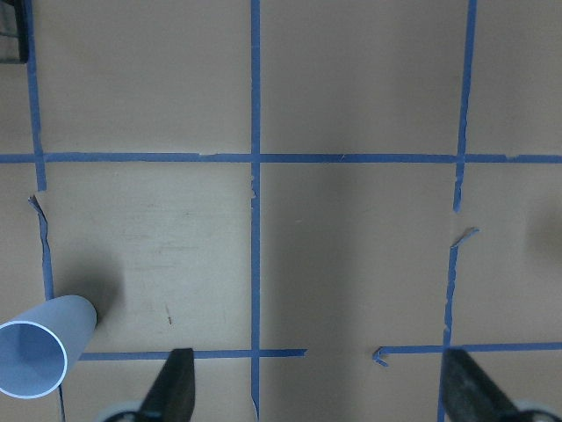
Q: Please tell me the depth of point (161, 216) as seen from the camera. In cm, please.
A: 47.2
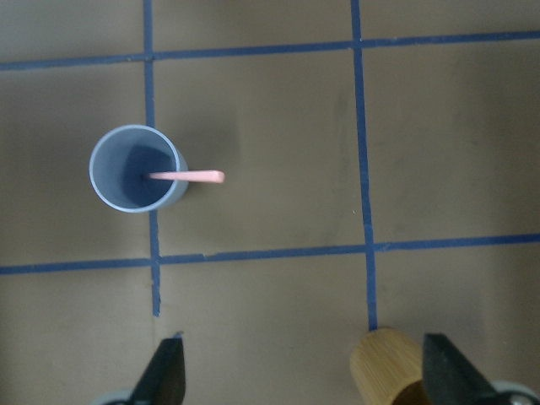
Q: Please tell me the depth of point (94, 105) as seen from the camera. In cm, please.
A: 45.2
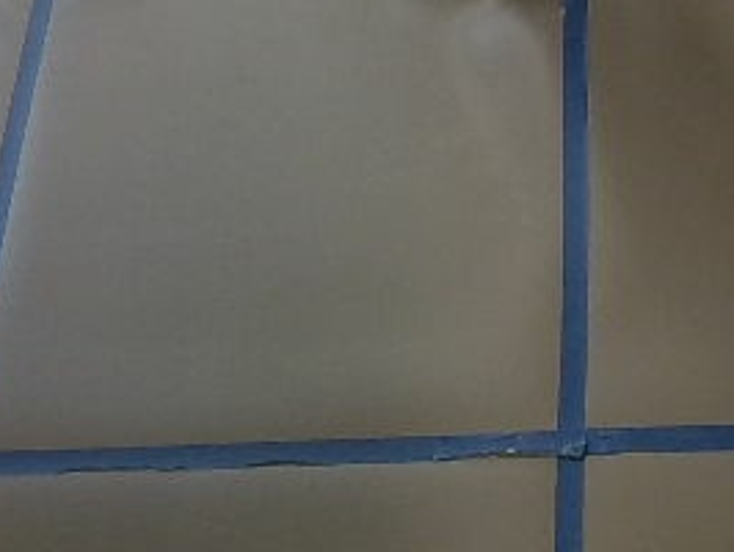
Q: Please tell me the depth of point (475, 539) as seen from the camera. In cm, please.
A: 45.0
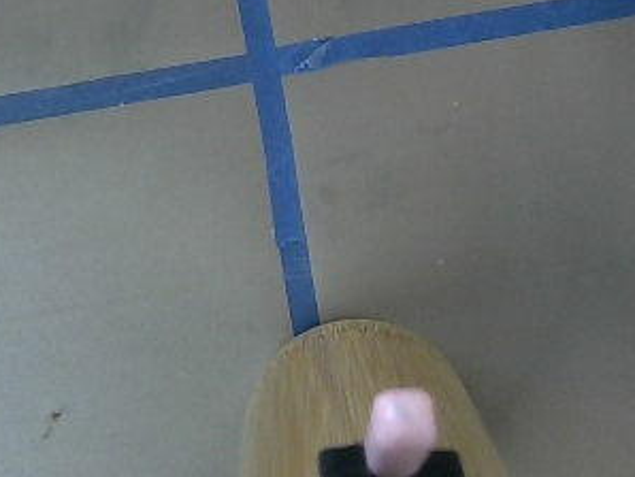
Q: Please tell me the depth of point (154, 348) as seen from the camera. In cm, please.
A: 35.4
